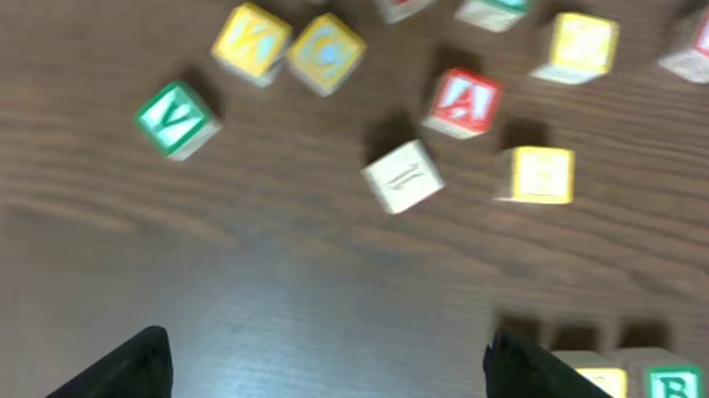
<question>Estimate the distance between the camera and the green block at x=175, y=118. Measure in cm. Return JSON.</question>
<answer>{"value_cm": 25.4}</answer>
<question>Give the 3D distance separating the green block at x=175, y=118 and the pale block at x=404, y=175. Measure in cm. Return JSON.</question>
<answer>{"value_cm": 12.7}</answer>
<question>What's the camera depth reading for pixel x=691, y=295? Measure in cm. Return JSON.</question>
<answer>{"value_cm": 31.1}</answer>
